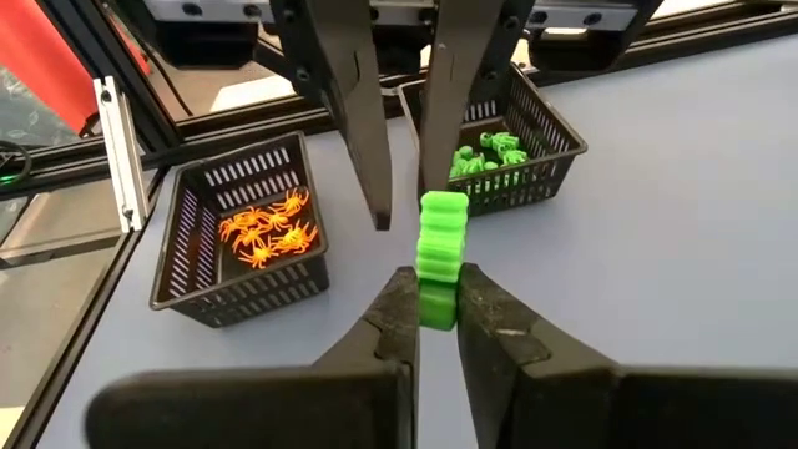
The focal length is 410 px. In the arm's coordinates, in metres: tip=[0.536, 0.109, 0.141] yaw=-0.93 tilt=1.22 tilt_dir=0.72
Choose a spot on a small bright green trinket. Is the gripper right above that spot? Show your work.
Small bright green trinket: at (439, 243)
Going straight down, the gripper lands at: (436, 290)
Error right in the image ≈ 0.003 m
Error up in the image ≈ -0.002 m
Image right, in the arm's axes = (cos(yaw), sin(yaw)) = (cos(-0.93), sin(-0.93)) = (0.598, -0.802)
Image up, in the arm's axes = (-sin(yaw), cos(yaw)) = (0.802, 0.598)
Move = error right × image right + error up × image up = 0.003 × (0.598, -0.802) + (-0.002) × (0.802, 0.598) = (0.000, -0.004) m
New position = tip + move = (0.536, 0.109) + (0.000, -0.004) = (0.536, 0.105) m
Distance to move = √(0.000² + (-0.004)²) = 0.004 m
Lined up (within 0.02 m)? 0.004 < 0.02, so yes
